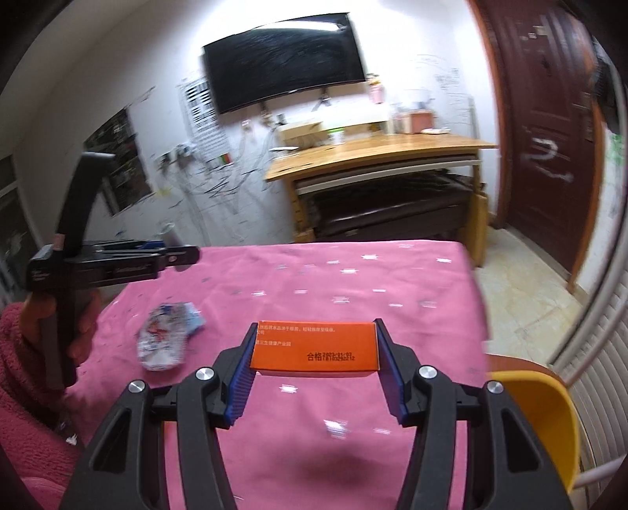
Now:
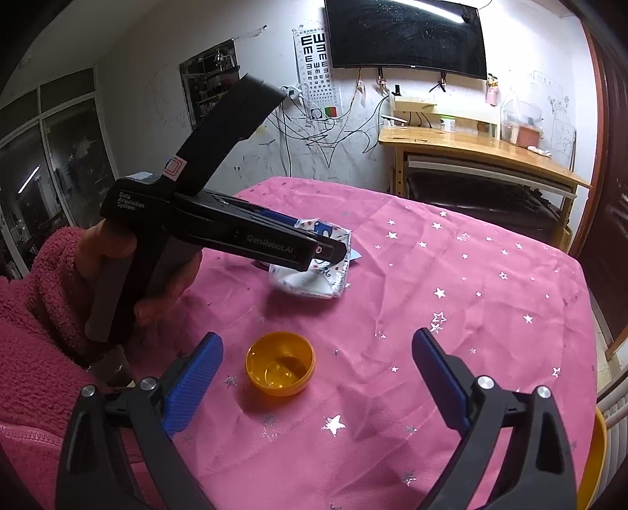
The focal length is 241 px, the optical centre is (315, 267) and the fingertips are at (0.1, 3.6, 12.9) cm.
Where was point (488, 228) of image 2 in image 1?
[338, 250]
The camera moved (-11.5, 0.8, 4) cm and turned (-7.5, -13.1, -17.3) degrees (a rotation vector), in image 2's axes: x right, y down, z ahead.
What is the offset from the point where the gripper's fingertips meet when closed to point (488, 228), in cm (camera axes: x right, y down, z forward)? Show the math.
Match in image 1: (338, 250)
Lens distortion: too large to triangulate
Estimated depth: about 25.0 cm
Right of the camera: about 22.5 cm
Down from the camera: about -5.0 cm
From the fingertips = (right, down, depth) - fingertips = (22.5, -5.0, 25.0) - (0.1, 3.6, 12.9) = (22.4, -8.6, 12.1) cm
Would closing now pinch that exact spot? no
